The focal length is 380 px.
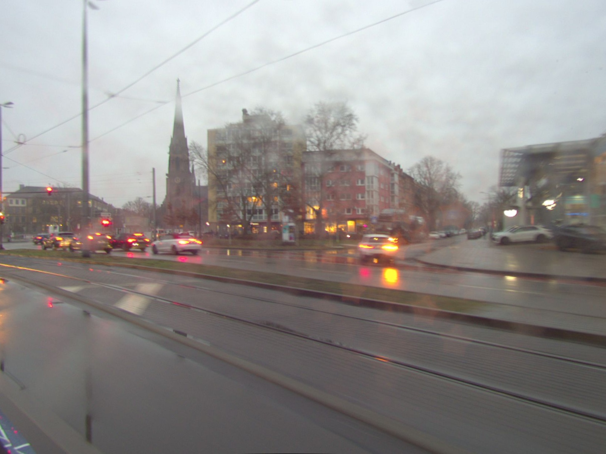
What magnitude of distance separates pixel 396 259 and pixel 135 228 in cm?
6073

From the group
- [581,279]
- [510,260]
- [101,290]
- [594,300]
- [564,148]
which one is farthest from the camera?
[564,148]

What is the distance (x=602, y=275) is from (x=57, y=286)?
16908 millimetres

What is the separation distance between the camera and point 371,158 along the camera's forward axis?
7687 centimetres

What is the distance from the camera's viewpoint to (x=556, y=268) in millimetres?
15379

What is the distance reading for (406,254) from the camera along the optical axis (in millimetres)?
18992

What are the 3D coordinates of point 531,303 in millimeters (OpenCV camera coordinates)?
(4640, 1511, 7869)

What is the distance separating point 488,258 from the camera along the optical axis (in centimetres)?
2098

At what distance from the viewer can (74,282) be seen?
11.4m

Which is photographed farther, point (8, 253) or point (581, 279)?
point (8, 253)

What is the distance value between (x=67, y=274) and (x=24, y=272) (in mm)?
2344

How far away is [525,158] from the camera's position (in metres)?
30.9

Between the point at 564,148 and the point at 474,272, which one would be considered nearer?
the point at 474,272

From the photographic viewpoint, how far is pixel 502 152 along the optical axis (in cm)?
2917

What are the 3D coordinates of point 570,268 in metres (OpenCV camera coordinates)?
(10.55, 1.58, 15.29)

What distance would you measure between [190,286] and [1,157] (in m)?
37.1

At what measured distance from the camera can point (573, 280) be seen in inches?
506

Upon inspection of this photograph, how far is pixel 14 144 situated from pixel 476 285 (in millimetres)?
20417

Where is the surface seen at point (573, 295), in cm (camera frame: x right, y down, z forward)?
(629, 155, 901)

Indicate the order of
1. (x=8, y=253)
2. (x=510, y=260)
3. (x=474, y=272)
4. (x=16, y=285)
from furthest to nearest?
(x=8, y=253), (x=510, y=260), (x=474, y=272), (x=16, y=285)

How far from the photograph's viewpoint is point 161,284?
34.7 feet

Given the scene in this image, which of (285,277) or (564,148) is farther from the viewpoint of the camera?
(564,148)

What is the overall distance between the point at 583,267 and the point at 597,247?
893 cm
